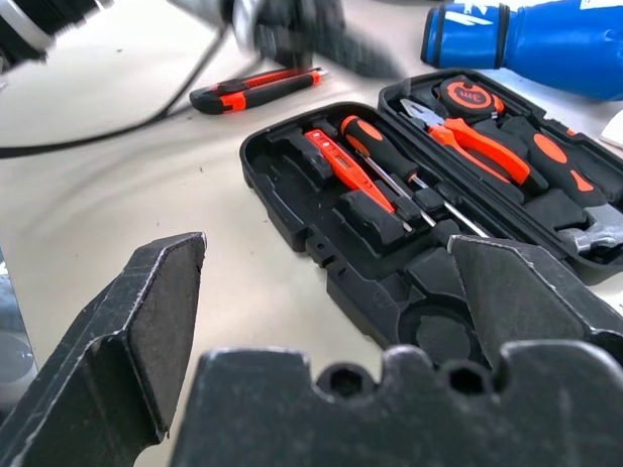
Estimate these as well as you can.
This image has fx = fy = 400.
Input: Does the spot at pixel (x=498, y=18) appear closer to the camera than the spot at pixel (x=328, y=235) in this picture?
(a) Yes
(b) No
Output: (b)
Input: how far is it the spot at pixel (x=498, y=18) to the spot at pixel (x=355, y=176)
(a) 5 centimetres
(b) 9 centimetres
(c) 24 centimetres
(d) 15 centimetres
Output: (c)
Input: Let me check the distance from the spot at pixel (x=148, y=311) to the spot at pixel (x=328, y=235).
(a) 21 centimetres
(b) 15 centimetres
(c) 30 centimetres
(d) 11 centimetres
Output: (a)
Input: Camera distance of the spot at pixel (x=426, y=318)?
(a) 13 centimetres
(b) 24 centimetres
Output: (b)
Input: How much larger is the depth of the spot at pixel (x=355, y=176) than that of the spot at pixel (x=148, y=311)?
(a) 24 centimetres
(b) 15 centimetres
Output: (a)
Input: Please tell me the depth of the spot at pixel (x=30, y=261) as seen from the camera.
(a) 8 centimetres
(b) 4 centimetres
(c) 15 centimetres
(d) 26 centimetres
Output: (d)
